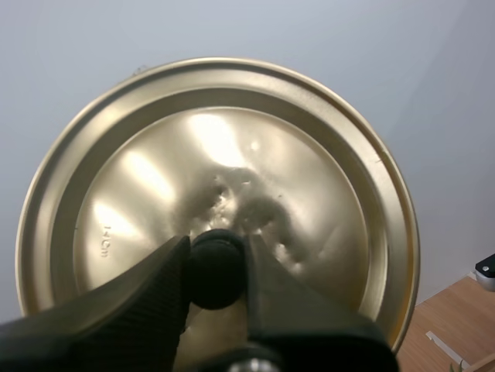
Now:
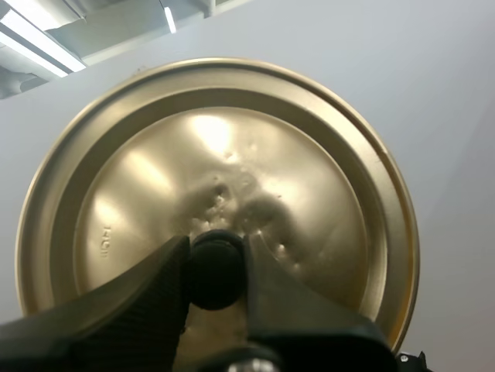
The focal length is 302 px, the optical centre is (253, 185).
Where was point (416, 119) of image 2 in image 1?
[381, 37]
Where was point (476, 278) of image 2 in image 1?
[420, 210]
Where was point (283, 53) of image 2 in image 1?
out of view
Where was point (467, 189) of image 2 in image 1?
[423, 120]
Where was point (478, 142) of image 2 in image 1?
[440, 68]
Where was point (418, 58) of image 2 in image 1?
out of view
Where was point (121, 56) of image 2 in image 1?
out of view
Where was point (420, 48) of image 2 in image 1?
out of view
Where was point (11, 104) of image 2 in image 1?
out of view
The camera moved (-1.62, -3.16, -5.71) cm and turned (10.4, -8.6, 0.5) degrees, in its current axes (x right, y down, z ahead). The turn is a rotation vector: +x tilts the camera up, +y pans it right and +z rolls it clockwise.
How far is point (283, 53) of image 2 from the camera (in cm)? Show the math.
Match in image 1: out of view, so can't triangulate
Depth ~ 47.8 cm
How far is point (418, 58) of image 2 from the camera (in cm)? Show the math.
Match in image 1: out of view, so can't triangulate
Depth ~ 50.2 cm
